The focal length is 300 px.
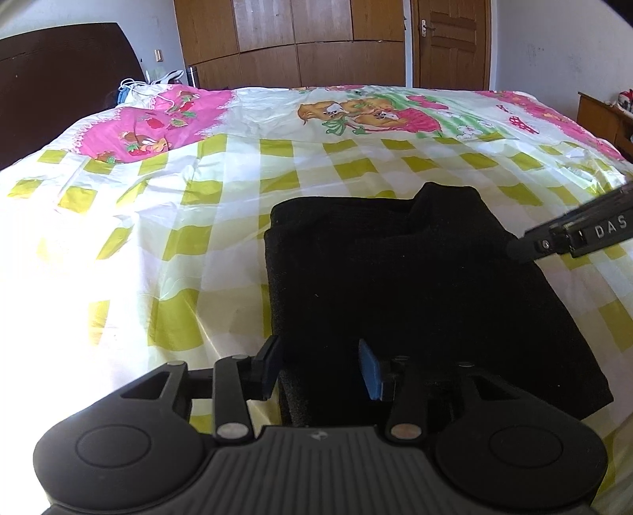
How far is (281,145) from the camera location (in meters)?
0.472

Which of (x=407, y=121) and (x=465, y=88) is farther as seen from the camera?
(x=465, y=88)

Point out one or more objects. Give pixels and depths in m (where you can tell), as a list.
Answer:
- wooden side table (601,115)
- dark headboard (59,79)
- door (451,44): 2.076 m
- black pants (396,285): 0.175 m

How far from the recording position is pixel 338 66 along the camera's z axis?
72.91 inches

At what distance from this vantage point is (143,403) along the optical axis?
0.203ft

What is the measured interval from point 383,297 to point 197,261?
7.81 inches

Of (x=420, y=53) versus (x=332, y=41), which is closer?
(x=332, y=41)

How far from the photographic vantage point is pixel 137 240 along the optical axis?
0.949 feet

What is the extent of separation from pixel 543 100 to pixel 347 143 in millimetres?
2738

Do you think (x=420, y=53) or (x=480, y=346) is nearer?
(x=480, y=346)

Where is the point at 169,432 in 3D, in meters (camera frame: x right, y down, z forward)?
(-0.034, 0.036, 0.054)

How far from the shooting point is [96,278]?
25.5cm

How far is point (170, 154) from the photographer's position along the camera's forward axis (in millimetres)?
443

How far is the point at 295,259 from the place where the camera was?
0.190 metres

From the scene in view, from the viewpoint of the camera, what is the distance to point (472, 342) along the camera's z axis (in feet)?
0.500

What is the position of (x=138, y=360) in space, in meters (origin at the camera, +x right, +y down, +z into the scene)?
(-0.147, 0.072, 0.201)

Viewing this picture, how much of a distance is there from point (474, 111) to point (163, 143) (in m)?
0.842

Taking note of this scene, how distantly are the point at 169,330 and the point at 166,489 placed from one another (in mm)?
211
